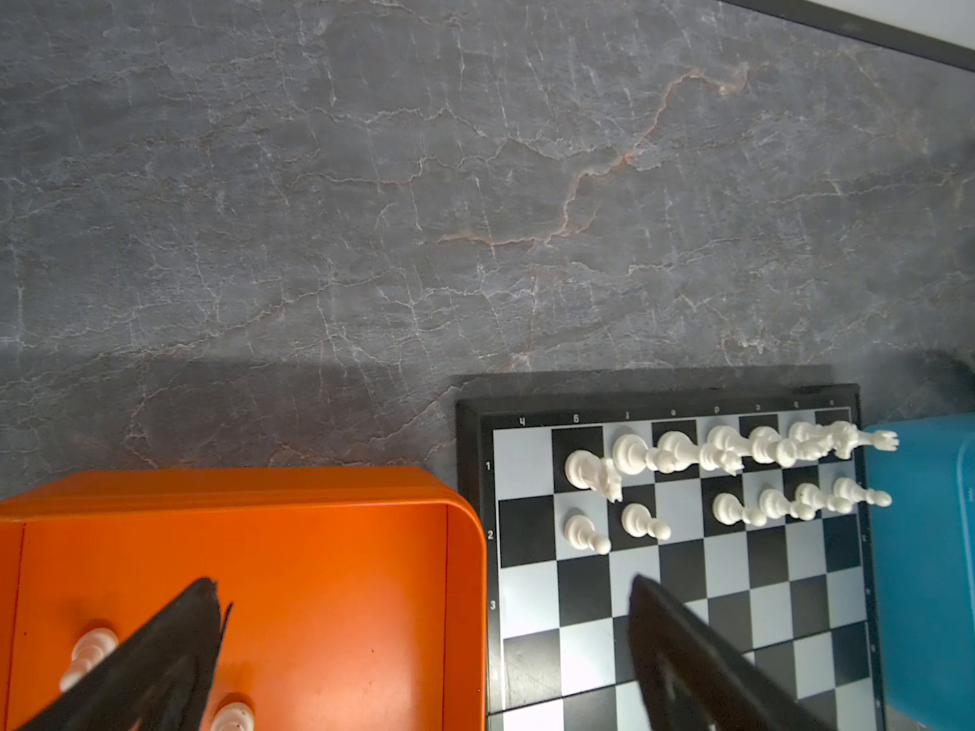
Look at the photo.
For the longest reach from an image edge to the white chessman at <850, 490>, should the arm enter from the right or left edge?
Answer:
Left
Approaching the pawn at <639, 523> to sweep it over to the white chessman at <850, 490>: come at it from the right or left, in camera terms?
Answer:
Left
